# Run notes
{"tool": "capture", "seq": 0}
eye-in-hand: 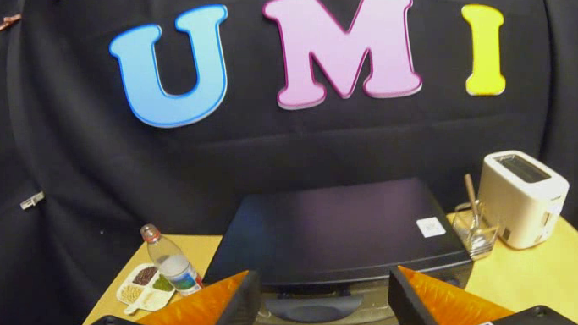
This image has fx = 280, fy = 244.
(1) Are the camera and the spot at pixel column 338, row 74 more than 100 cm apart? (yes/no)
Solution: No
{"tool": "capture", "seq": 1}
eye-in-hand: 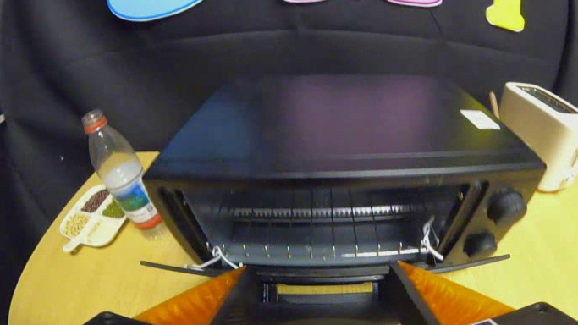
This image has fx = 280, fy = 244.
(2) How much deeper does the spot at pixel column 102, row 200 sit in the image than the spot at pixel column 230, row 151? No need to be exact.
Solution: 22 cm farther.
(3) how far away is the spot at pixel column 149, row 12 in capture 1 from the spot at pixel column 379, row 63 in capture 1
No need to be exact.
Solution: ~53 cm
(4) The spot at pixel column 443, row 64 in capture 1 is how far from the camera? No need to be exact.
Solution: 55 cm, roughly.
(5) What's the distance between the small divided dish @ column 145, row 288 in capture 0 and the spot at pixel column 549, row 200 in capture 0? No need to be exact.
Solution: approx 85 cm
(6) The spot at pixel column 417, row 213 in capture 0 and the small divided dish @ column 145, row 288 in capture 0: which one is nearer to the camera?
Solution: The spot at pixel column 417, row 213 in capture 0 is closer.
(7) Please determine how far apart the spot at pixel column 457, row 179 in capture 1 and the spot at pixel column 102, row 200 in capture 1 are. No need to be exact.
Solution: About 54 cm.
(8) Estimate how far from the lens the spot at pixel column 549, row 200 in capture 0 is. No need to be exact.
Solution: Estimated at 34 cm.
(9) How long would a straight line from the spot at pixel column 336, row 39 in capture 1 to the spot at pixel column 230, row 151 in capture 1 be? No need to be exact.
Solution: approx 44 cm
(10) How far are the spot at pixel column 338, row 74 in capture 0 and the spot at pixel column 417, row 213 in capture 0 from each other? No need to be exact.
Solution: Close to 42 cm.
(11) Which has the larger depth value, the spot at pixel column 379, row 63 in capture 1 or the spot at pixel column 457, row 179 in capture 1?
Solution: It would be the spot at pixel column 379, row 63 in capture 1.
